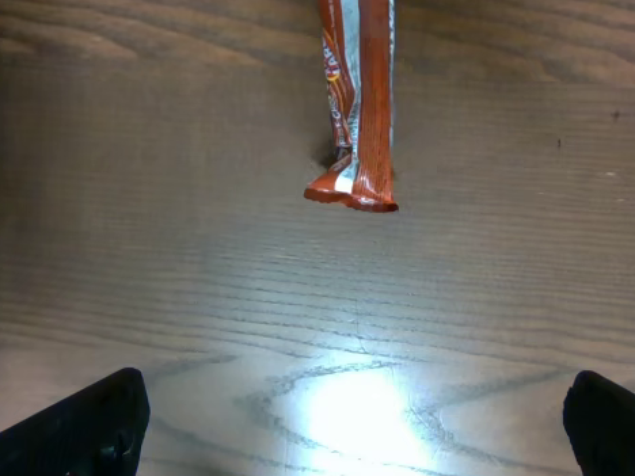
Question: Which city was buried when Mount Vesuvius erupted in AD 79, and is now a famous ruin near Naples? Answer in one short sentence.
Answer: The city was Pompeii.

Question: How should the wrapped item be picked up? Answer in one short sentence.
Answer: Grip it gently around the middle so the contents aren't crushed and the wrapper doesn't tear.

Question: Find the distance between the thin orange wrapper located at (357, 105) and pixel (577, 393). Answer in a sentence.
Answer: A straight line from the thin orange wrapper located at (357, 105) to pixel (577, 393) would be 0.174 metres long.

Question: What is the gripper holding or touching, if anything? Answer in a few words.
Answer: Nothing, it's empty.

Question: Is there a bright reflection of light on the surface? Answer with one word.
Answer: Yes

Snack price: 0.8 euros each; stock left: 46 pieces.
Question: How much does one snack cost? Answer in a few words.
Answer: 0.8 euros

